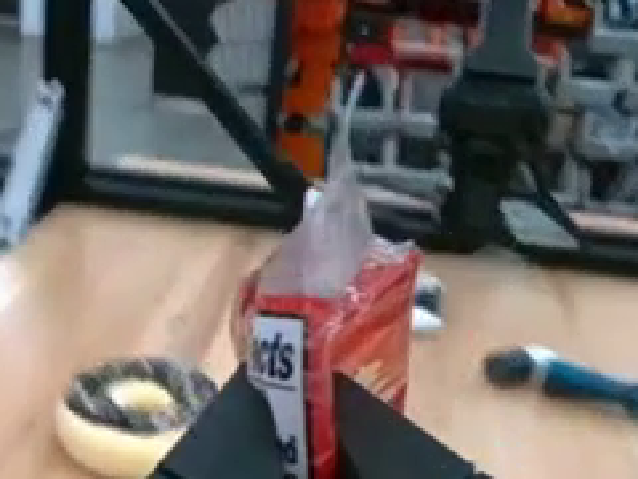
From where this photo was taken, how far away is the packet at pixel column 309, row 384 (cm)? The packet at pixel column 309, row 384 sits about 8.5 centimeters away.
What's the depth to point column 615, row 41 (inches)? Close to 85.3 inches.
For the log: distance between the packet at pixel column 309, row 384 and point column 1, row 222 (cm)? Around 62.7 centimeters.
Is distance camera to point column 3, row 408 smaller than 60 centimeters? yep
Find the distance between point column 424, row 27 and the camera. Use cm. Somewhere near 236.3 centimeters.
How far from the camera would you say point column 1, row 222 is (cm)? Depth: 65.8 centimeters.
